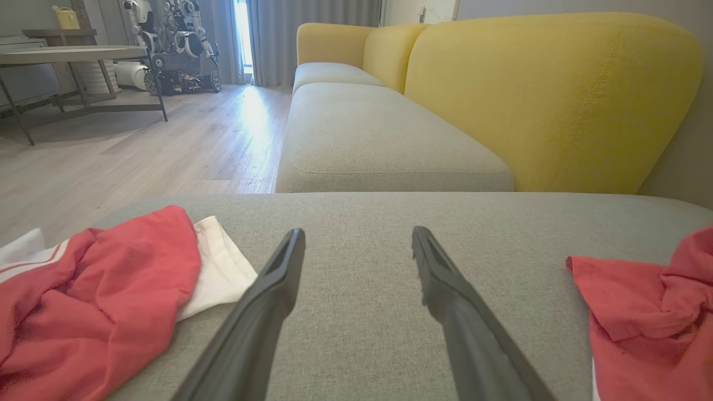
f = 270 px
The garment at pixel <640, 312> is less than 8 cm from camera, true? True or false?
false
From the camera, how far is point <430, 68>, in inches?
Its depth is about 46.8 in.
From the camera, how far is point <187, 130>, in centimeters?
Roughly 173.5 cm from the viewpoint.
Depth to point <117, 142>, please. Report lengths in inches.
About 58.0 in from the camera.
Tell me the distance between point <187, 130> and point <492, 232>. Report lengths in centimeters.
Best guess: 196.8 cm.
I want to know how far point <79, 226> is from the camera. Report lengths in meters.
Close to 0.859 m.
